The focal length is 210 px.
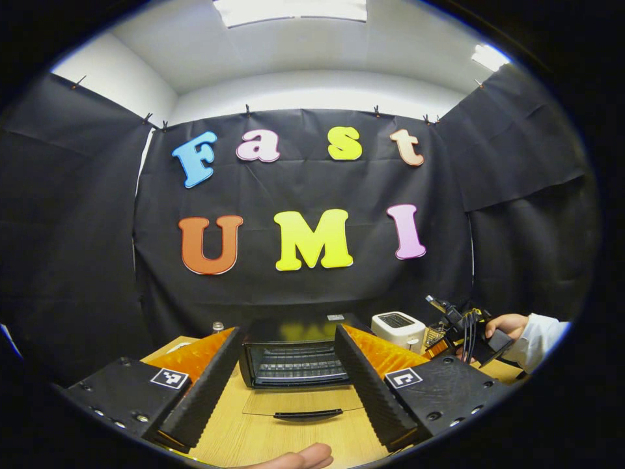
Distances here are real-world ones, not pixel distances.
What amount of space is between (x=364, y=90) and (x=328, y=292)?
62.71 inches

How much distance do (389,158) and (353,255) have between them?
0.626m

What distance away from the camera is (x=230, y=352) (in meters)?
0.104

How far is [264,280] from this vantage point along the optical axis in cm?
85.6

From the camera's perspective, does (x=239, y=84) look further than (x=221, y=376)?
Yes

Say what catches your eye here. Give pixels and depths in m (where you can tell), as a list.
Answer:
- wooden table (242, 443)
- electric oven (293, 355): 0.565 m
- white toaster (398, 329): 0.507 m

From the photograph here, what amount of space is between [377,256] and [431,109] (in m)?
1.441

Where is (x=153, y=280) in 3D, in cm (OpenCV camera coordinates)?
(-75.3, 24.9, 76.3)

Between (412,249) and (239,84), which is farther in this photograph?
(239,84)

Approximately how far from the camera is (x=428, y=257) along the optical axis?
936mm

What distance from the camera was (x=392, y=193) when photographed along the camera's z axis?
3.245 feet

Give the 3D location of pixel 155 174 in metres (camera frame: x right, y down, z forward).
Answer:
(-0.821, -0.375, 0.829)

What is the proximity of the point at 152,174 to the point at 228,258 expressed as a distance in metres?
0.687

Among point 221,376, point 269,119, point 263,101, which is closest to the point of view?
point 221,376

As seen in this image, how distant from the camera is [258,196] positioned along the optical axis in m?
0.923

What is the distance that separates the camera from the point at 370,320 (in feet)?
2.788

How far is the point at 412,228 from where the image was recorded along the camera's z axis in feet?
3.093

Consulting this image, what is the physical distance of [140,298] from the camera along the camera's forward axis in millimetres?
699
